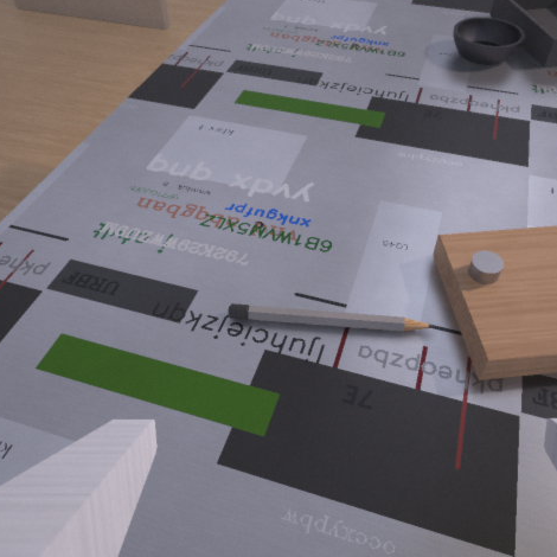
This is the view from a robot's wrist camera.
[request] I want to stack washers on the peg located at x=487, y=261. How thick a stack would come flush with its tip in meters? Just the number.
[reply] 0.008
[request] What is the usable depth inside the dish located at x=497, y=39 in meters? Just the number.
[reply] 0.016
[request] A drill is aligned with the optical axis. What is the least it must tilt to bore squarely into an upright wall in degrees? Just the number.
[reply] 49
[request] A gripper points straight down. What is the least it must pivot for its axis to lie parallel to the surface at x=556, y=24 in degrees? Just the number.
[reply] 90
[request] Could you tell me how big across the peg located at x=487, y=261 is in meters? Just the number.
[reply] 0.014
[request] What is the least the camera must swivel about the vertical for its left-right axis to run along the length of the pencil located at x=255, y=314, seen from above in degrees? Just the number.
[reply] 8
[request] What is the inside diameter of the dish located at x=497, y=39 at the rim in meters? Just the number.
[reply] 0.050
